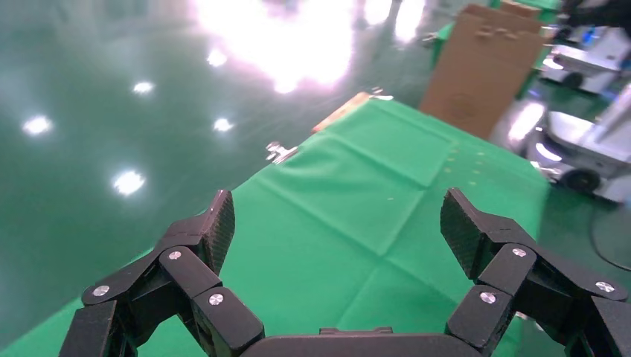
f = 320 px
Checking the point at (443, 302) against the point at (424, 214), the one with less depth is the point at (443, 302).
The vector from the point at (443, 302) to the point at (393, 317) has a length of 4 inches.
From the viewpoint of this photo, the point at (305, 293) is 22 inches away.
The point at (424, 214) and the point at (254, 279) sit about 17 inches from each other.
Between the point at (406, 257) and the point at (254, 279), the one that comes first in depth is the point at (254, 279).
The depth of the point at (393, 317) is 22 inches.
The point at (282, 248) has a depth from the camera of 24 inches.
The point at (282, 248) and the point at (406, 257) are 10 inches apart.
